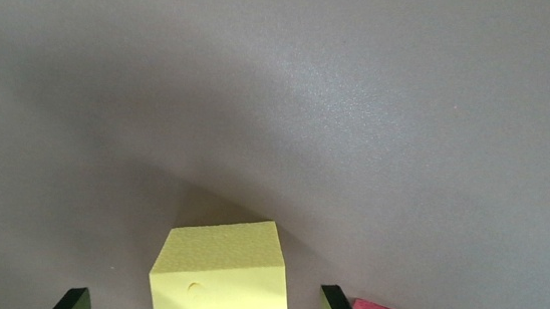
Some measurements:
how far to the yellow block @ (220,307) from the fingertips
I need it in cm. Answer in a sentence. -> The separation between the fingertips and the yellow block @ (220,307) measures 0.9 centimeters.
